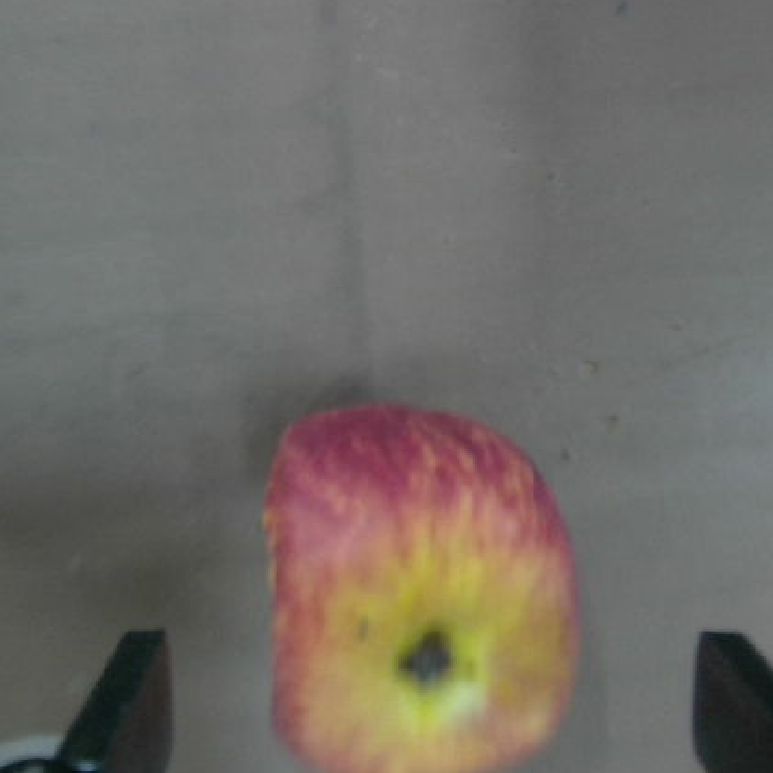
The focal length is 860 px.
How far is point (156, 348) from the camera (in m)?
0.219
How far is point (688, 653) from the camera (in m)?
0.246
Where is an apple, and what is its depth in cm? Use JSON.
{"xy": [426, 579], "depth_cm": 17.4}
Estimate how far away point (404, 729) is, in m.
0.178
